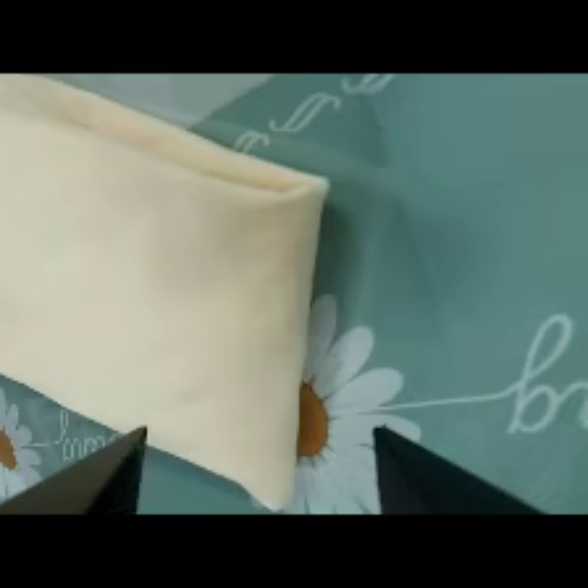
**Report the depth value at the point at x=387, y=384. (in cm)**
approx. 24.1 cm

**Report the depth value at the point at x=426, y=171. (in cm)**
approx. 20.6 cm

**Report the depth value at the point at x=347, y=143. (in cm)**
approx. 22.3 cm

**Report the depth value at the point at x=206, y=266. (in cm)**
approx. 26.8 cm

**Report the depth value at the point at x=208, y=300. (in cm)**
approx. 27.4 cm

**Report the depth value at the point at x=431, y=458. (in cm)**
approx. 16.7 cm

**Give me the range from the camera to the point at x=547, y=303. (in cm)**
approx. 19.2 cm

